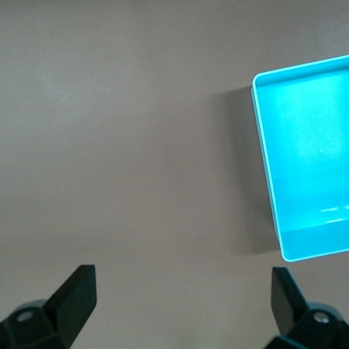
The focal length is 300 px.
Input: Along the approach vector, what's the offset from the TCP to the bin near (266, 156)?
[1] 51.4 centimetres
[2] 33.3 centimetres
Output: 2
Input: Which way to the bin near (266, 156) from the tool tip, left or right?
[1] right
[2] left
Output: 1
